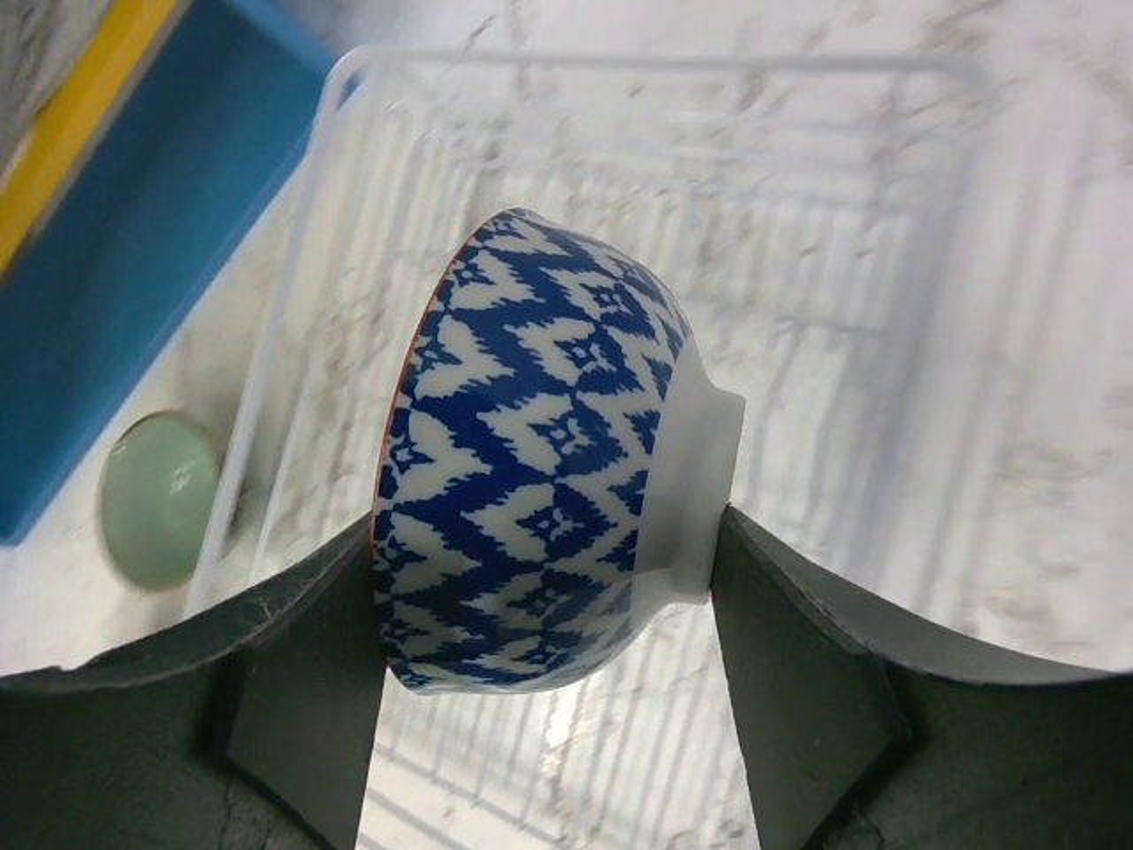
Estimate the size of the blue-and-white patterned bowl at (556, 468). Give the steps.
True span ≈ 9.0 cm
Edge pixels: (506, 691), (605, 244)
Apparent span = √((605 − 506)² + (691 − 244)²) = 458 px
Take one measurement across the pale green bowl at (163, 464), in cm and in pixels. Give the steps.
True span ≈ 11.9 cm
Edge pixels: (131, 584), (178, 413)
Apparent span = √((178 − 131)² + (584 − 413)²) = 177 px
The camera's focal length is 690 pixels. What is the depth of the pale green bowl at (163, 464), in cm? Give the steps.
Depth = focal length × true span / apparent span = 690 × 11.9 / 177 = 46.4 cm
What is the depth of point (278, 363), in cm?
51.0
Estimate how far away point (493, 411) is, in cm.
11.0
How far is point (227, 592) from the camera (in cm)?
50.7
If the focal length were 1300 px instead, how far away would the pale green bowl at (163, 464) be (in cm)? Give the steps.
Depth = focal length × true span / apparent span = 1300 × 11.9 / 177 = 87.4 cm
